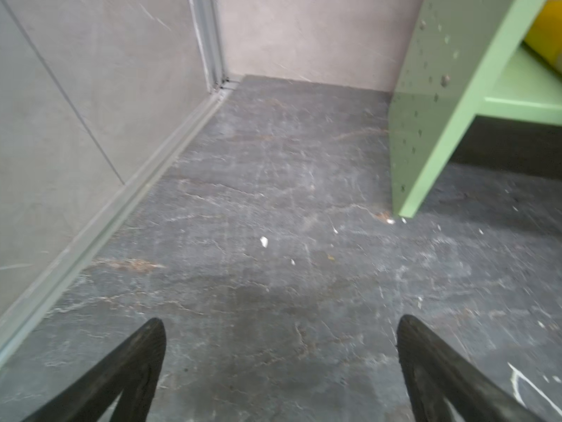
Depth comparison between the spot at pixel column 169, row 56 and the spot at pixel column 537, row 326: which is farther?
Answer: Probably the spot at pixel column 169, row 56.
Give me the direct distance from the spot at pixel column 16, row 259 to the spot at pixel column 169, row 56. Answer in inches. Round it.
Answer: roughly 12 in
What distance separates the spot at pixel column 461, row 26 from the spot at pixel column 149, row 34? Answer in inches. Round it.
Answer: I get 15 in.
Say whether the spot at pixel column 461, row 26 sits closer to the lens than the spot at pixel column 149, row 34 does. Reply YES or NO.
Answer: YES
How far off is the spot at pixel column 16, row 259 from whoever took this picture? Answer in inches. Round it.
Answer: I'd estimate 9 in.
